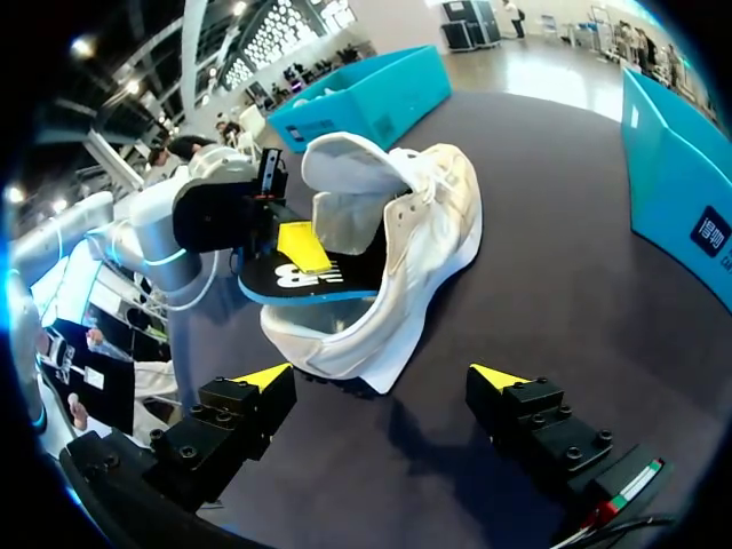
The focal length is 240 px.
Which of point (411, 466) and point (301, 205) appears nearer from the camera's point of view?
point (411, 466)

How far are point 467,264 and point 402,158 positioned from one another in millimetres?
122

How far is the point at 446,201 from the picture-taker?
0.196 metres

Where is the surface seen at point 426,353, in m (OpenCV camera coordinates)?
(0.040, 0.066, 0.210)

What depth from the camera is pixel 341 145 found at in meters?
0.135

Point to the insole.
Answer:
[310, 283]

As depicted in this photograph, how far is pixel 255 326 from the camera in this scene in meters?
0.321

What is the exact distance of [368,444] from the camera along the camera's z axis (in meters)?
0.187

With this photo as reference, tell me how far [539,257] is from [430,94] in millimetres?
426

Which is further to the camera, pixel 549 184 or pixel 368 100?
pixel 368 100

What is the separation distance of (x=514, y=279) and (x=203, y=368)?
507mm

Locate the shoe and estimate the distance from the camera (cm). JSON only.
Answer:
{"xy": [400, 257], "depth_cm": 15.6}

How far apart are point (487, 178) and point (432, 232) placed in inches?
6.56

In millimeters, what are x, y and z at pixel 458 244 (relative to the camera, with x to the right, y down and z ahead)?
(68, -33, 207)

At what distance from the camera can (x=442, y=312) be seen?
0.222 meters

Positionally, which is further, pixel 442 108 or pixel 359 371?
pixel 442 108

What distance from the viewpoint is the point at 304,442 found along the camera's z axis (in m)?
0.209

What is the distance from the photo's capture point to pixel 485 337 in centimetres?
19.4

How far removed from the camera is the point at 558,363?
0.155 m
